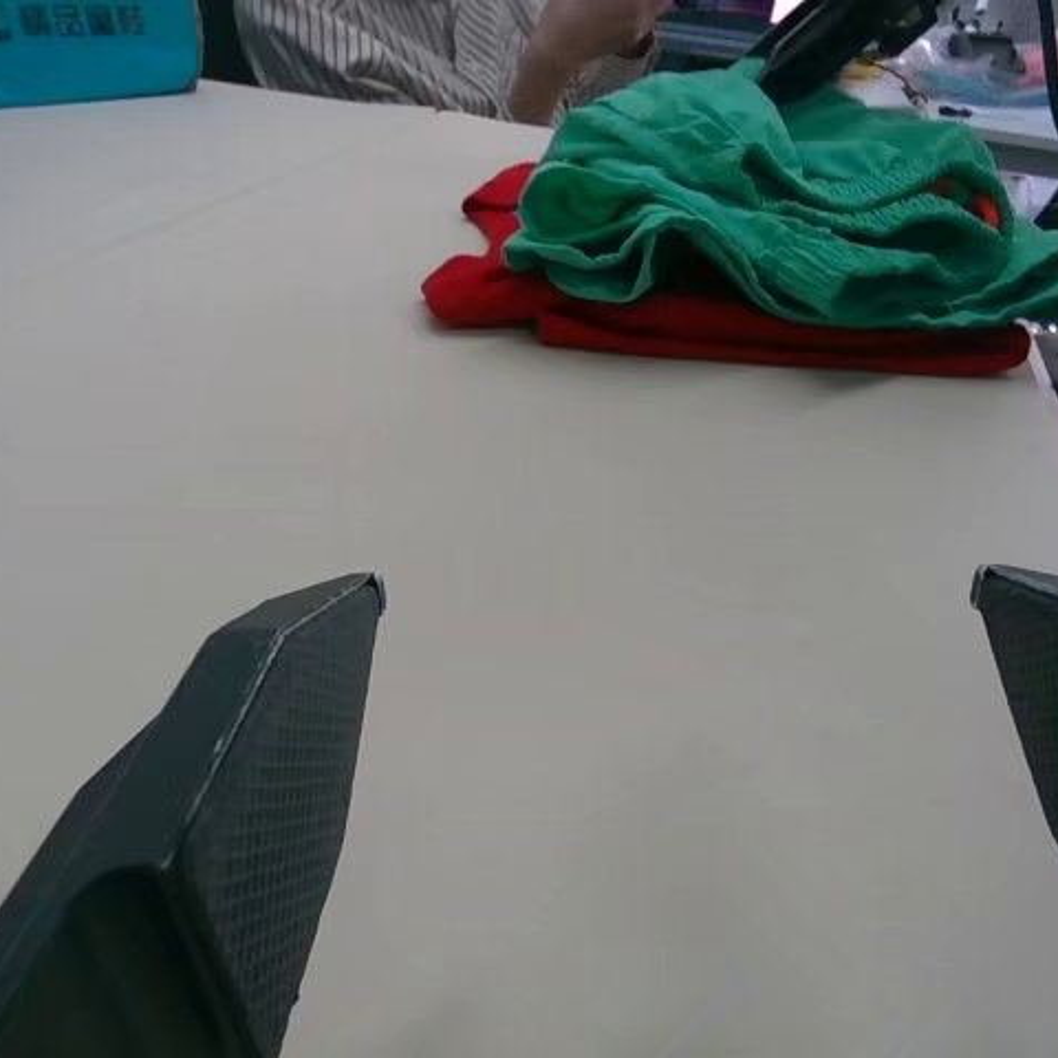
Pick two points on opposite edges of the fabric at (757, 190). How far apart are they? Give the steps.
Actual size: about 19.7 cm
Edge pixels: (541, 167), (1021, 219)
Apparent size = sqrt((1021 - 541)^2 + (219 - 167)^2) = 483 px
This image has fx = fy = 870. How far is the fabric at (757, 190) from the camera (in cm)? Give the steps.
Depth = focal length * actual size / apparent size = 870 * 19.7 / 483 = 35.5 cm
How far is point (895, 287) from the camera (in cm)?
32.9
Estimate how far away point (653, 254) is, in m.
0.316
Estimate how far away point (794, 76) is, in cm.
42.0
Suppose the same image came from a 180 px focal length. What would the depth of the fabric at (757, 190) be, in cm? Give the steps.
Depth = focal length * actual size / apparent size = 180 * 19.7 / 483 = 7.3 cm
